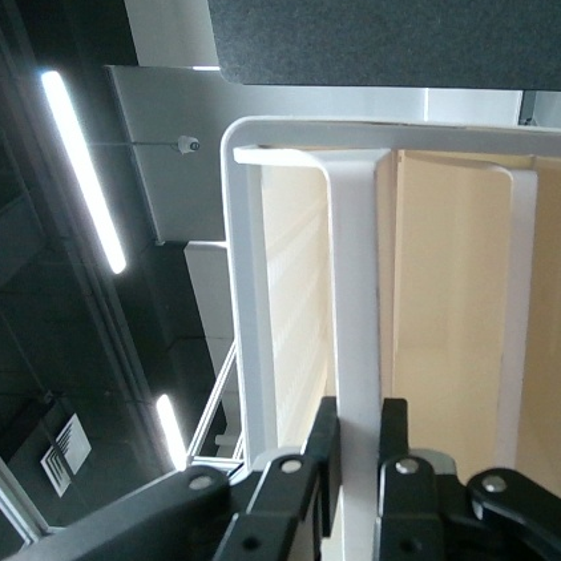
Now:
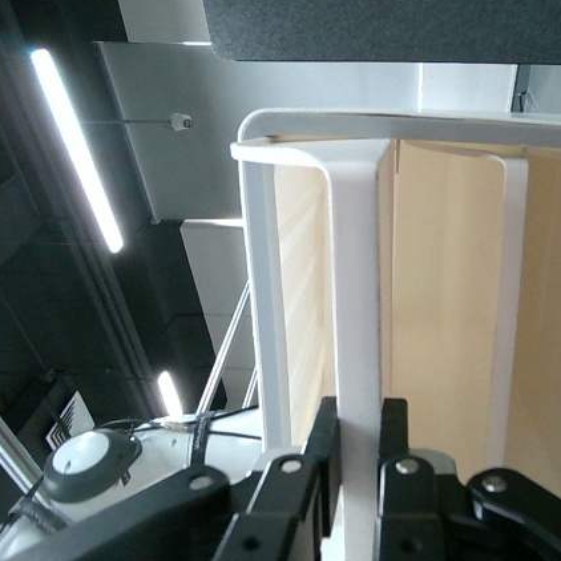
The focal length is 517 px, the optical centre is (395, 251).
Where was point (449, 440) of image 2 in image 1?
hidden
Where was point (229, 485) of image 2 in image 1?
on the gripper
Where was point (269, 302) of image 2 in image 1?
[255, 319]
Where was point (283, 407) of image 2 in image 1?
[269, 437]
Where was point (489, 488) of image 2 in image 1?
on the gripper
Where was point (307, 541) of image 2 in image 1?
on the gripper
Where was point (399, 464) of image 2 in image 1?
on the gripper
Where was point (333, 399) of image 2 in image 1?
on the gripper
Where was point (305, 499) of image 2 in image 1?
on the gripper
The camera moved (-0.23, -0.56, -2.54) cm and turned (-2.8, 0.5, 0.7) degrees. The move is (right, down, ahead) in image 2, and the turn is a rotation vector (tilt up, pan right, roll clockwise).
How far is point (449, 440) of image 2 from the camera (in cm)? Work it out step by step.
Match in image 1: hidden, so can't triangulate
Depth ≈ 30.3 cm
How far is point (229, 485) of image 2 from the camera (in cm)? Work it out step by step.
Match in image 1: it moves with the camera, so can't triangulate
Depth ≈ 11.2 cm
